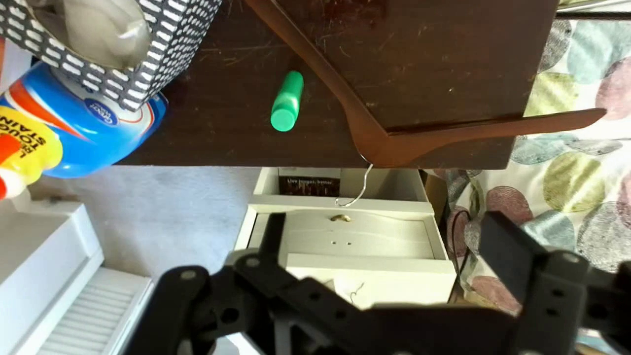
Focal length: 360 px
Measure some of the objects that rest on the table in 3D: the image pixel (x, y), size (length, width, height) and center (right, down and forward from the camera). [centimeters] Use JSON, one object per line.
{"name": "green plastic bottle", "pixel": [285, 109], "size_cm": [2.3, 2.3, 10.3], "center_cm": [-2.6, -8.3, 36.8]}

